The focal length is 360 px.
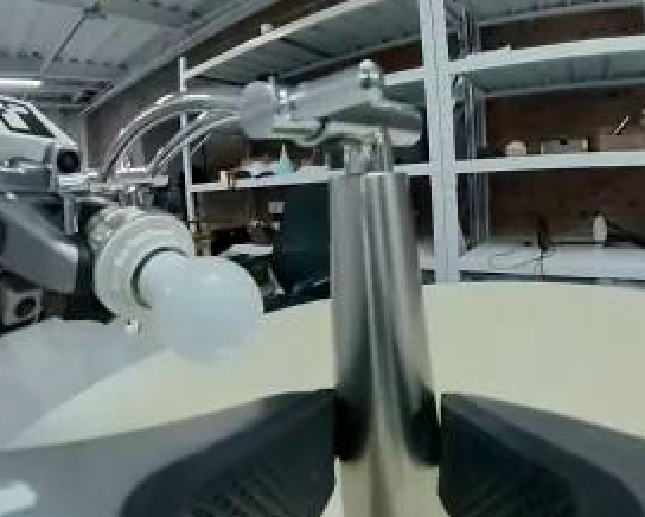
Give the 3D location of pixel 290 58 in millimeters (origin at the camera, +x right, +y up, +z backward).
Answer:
(-246, 1296, -2132)

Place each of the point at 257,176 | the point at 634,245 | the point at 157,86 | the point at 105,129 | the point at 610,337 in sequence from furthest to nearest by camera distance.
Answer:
the point at 105,129, the point at 157,86, the point at 257,176, the point at 634,245, the point at 610,337

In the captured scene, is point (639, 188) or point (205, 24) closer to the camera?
point (639, 188)

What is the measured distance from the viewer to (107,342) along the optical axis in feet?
9.014

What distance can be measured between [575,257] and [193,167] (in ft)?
8.702

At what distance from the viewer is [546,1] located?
124.4 centimetres

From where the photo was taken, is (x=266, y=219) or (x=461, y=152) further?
(x=266, y=219)

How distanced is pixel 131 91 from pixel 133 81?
0.720ft

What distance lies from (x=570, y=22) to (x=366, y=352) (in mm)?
2116

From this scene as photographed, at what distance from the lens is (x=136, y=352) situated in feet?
8.426

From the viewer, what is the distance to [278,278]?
1.684m

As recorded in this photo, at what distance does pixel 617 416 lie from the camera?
0.258 m

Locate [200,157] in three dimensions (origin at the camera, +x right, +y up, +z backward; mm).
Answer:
(-1017, 804, -2841)

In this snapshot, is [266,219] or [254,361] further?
[266,219]

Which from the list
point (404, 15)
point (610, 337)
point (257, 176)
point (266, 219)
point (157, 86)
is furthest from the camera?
point (157, 86)

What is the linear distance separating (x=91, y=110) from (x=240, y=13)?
398.2cm

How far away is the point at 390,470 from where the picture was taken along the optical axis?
10.4 cm

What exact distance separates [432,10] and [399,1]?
0.777ft

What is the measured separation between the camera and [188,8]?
3.021 m

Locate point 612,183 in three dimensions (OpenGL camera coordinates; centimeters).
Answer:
(145.5, 35.6, -140.0)

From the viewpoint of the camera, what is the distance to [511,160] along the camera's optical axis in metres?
1.199

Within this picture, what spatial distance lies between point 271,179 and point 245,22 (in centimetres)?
176.9

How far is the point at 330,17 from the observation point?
1.538 metres
